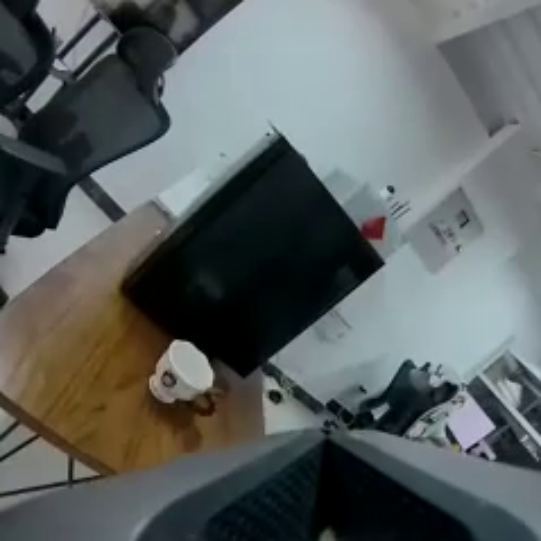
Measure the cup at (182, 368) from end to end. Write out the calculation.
True size ≈ 11.4 cm
Edges: (182, 340), (182, 404)
Size in pixels = 404 - 340 = 64 px
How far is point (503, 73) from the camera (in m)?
2.135
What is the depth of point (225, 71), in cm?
201.2
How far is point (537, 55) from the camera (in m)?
1.744
